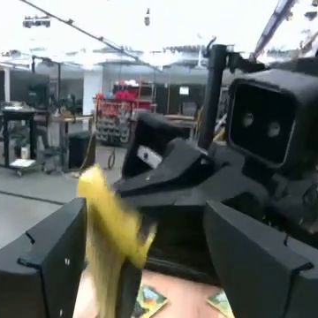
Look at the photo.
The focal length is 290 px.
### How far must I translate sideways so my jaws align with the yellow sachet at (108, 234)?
1.6 centimeters left

